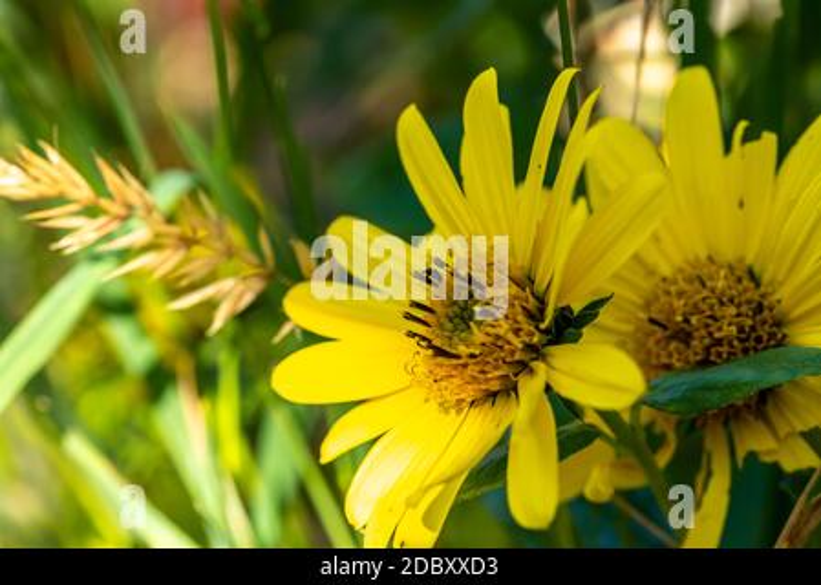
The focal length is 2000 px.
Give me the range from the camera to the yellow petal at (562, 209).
27.6 cm

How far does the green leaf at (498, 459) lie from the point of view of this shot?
28.4 cm

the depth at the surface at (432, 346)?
29.6 cm

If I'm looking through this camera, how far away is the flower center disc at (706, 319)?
30.4 cm

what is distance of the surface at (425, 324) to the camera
30.1 cm

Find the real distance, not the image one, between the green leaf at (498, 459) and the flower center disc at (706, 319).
4.3 cm

